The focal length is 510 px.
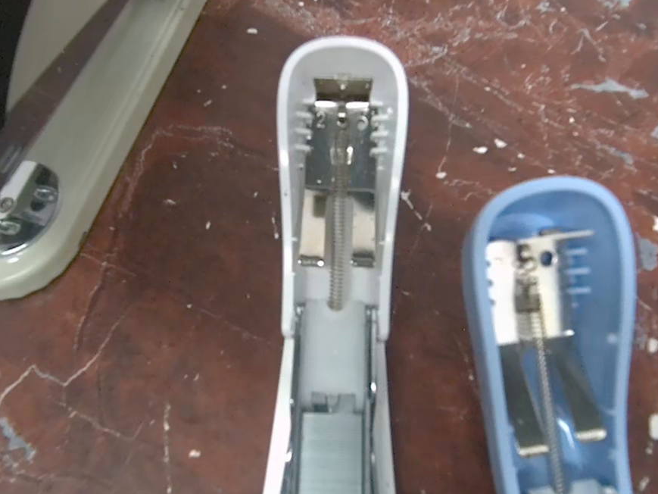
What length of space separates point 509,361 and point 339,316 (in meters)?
0.035

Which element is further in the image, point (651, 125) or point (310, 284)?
point (651, 125)

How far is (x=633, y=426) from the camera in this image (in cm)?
11.4

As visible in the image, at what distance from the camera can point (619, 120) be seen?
153 mm

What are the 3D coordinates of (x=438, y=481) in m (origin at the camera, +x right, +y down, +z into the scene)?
(0.023, 0.047, 0.110)

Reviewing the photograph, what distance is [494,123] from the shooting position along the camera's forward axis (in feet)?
0.502

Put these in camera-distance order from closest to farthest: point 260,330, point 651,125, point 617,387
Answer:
point 617,387 → point 260,330 → point 651,125

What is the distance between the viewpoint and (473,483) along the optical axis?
0.110 metres

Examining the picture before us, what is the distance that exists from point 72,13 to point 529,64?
0.131 metres

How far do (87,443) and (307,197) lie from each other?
7.2 centimetres

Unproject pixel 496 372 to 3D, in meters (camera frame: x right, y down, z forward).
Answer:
(0.029, 0.020, 0.089)

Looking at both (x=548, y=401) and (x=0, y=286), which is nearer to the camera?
(x=548, y=401)

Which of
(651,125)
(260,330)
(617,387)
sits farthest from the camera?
(651,125)

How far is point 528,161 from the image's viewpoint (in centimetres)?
14.7

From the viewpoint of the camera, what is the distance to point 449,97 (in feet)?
0.519

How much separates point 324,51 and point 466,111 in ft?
0.209

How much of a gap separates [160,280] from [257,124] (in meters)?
0.053

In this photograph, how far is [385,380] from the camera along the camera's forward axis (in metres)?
0.110

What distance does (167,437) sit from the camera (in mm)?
115

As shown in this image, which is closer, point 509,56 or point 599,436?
point 599,436

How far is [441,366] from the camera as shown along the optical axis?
0.121 m

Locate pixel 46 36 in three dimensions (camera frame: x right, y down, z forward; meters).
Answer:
(-0.065, -0.045, 0.117)
